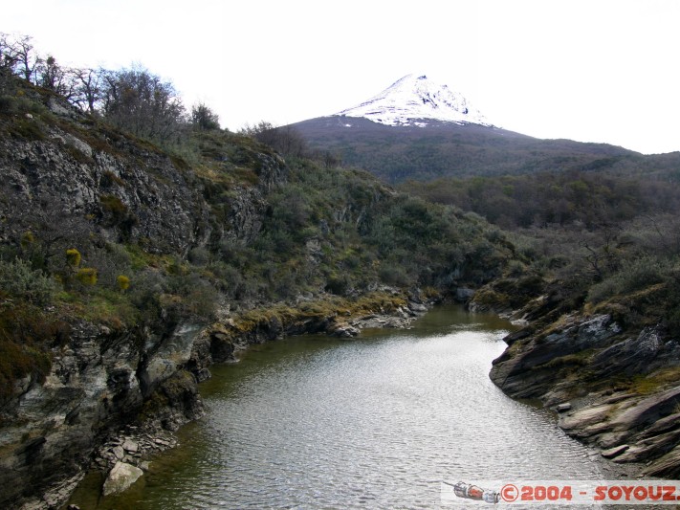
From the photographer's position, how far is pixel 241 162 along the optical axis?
5939cm

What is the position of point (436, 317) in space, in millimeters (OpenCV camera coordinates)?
(10250, 6593, 54716)

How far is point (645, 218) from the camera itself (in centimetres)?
6674

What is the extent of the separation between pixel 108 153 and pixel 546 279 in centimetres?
4682

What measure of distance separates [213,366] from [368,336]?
1556 centimetres

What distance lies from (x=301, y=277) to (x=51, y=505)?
37063mm

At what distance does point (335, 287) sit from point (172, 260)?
71.9 feet

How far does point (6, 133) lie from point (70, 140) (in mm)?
4830

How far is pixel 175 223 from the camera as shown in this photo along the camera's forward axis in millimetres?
39470

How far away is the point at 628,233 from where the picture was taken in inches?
1866

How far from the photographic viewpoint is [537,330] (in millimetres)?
34839

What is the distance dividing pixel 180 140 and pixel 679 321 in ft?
156

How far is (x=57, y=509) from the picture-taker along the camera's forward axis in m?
15.3

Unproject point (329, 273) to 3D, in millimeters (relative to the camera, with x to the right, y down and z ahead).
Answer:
(-1118, 1946, 55470)

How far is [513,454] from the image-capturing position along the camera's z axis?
63.1 ft

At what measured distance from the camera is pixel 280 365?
33.0 metres

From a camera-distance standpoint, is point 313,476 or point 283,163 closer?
point 313,476

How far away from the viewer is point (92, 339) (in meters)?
17.5

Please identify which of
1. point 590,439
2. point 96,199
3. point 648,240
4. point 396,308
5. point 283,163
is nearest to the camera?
point 590,439

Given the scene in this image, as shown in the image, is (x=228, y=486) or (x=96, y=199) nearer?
(x=228, y=486)

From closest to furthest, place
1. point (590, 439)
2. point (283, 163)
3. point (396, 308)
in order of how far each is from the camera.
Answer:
point (590, 439) → point (396, 308) → point (283, 163)

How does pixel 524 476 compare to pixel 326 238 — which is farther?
pixel 326 238

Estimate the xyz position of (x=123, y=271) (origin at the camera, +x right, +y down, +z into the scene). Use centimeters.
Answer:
(-981, 74, 2371)
